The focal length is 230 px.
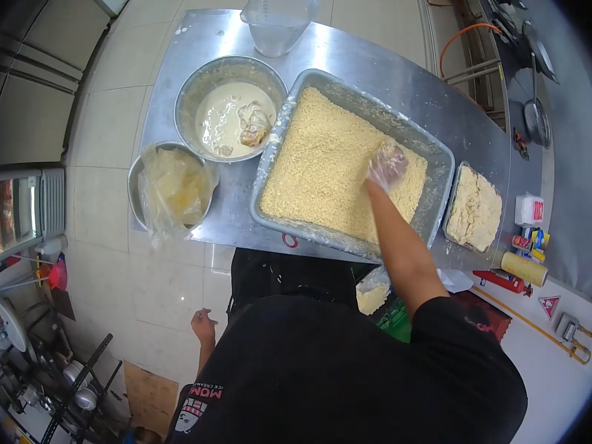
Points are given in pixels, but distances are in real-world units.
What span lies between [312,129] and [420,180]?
13.62 inches

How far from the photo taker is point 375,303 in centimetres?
118.4

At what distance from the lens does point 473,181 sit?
63.0cm

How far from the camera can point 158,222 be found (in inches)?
15.49

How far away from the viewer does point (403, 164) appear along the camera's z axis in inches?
20.37

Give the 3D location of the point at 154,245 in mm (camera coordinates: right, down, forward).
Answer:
(-307, 52, 423)

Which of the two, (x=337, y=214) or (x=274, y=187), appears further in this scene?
(x=337, y=214)

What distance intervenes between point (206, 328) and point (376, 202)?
0.58m

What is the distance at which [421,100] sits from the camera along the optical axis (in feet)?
1.93

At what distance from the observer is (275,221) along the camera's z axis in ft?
1.43

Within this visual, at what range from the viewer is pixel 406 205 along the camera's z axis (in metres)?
0.58

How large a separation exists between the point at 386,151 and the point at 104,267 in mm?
2039

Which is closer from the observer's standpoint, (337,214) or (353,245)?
(353,245)

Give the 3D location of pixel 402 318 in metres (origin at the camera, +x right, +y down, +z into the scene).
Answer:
(0.164, 0.146, 0.296)

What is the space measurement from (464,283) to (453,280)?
11.9 centimetres

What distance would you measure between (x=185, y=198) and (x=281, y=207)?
8.57 inches

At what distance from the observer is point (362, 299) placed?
1.16m

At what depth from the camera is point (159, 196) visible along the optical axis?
37.3 centimetres

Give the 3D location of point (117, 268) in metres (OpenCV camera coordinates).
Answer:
(-1.403, 0.365, 1.352)

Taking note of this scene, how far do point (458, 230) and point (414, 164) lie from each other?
312 millimetres

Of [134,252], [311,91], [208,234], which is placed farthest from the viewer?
[134,252]

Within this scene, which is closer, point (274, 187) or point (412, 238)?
point (412, 238)

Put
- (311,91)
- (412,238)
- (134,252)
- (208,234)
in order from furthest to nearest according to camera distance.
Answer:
(134,252) → (208,234) → (311,91) → (412,238)
